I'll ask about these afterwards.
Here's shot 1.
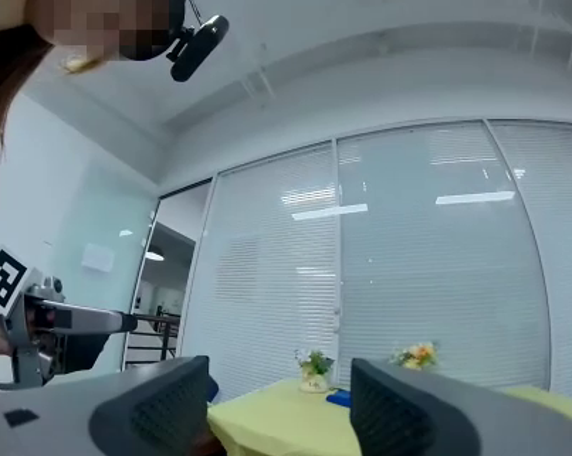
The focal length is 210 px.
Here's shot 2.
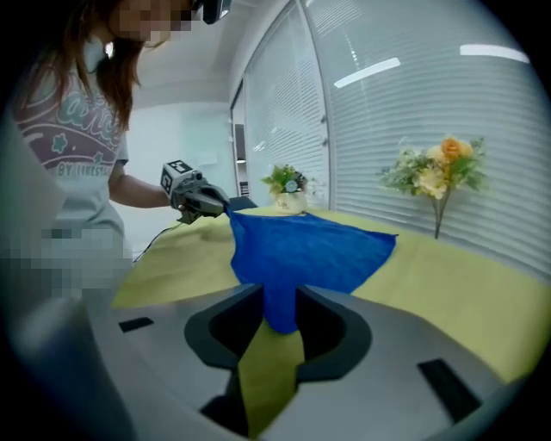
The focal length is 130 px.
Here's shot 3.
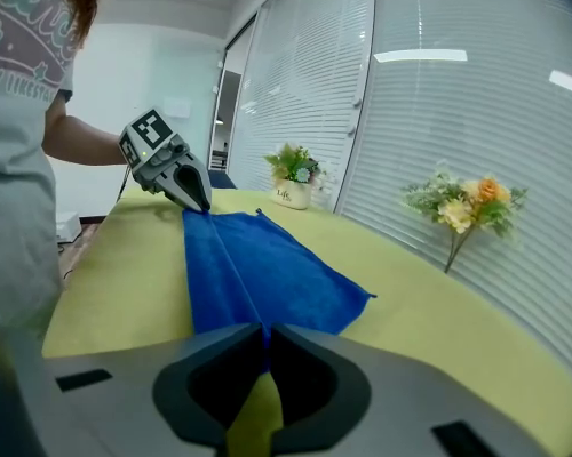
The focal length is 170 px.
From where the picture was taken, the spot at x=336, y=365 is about 0.06 metres away.
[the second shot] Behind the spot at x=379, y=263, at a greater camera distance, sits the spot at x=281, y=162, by 0.61 metres.
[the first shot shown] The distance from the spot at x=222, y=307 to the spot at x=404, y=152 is 1.53 metres.
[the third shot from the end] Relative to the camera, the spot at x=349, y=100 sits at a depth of 1.63 metres.
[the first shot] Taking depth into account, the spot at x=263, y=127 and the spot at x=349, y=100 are 0.78 metres apart.
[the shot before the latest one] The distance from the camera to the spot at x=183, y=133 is 1.56 metres.
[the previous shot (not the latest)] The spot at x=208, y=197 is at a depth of 0.27 metres.
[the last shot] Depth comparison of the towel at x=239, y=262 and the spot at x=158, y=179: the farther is the spot at x=158, y=179.
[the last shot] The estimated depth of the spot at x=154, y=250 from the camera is 0.17 metres.
